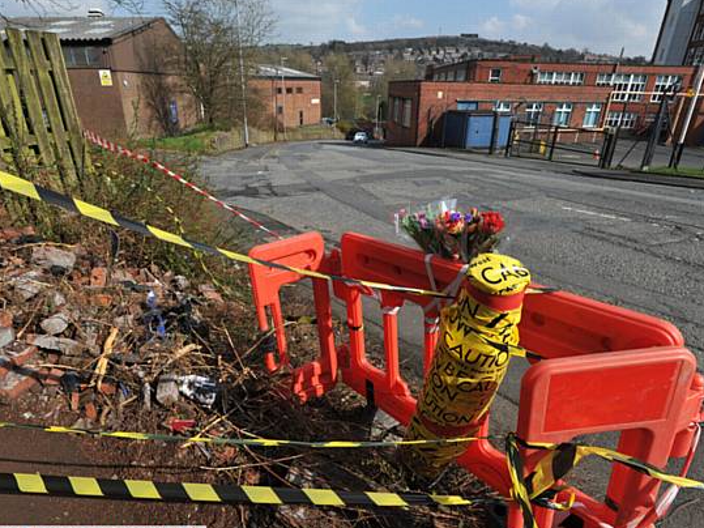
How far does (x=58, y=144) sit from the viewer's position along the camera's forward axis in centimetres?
495

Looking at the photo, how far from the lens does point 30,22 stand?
99.6 feet

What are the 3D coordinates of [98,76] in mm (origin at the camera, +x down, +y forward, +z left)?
(-11538, 26024, 15593)

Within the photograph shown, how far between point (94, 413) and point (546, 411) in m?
2.69

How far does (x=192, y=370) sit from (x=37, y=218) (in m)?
2.83

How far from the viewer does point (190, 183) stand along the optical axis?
5738 mm

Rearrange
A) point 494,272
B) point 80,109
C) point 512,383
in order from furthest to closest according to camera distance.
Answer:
point 80,109, point 512,383, point 494,272

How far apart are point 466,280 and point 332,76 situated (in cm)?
7376

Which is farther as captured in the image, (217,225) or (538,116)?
(538,116)

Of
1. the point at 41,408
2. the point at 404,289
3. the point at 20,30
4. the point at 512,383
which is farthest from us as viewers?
the point at 20,30

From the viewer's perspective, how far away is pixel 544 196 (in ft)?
34.7

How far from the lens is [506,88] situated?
32650 mm

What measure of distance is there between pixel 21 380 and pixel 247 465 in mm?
1619

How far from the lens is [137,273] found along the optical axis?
13.5ft

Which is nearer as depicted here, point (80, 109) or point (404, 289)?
point (404, 289)

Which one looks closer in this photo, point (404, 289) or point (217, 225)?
point (404, 289)

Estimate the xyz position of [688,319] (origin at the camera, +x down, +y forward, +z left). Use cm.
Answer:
(59, 447, -361)

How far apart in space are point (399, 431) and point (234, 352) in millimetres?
1371

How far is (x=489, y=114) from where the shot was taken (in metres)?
27.8

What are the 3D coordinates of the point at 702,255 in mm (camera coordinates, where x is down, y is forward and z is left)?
(-127, 6331, -5292)

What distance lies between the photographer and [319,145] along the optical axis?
29.6 m

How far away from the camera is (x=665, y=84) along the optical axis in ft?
129

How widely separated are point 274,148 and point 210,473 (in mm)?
30390
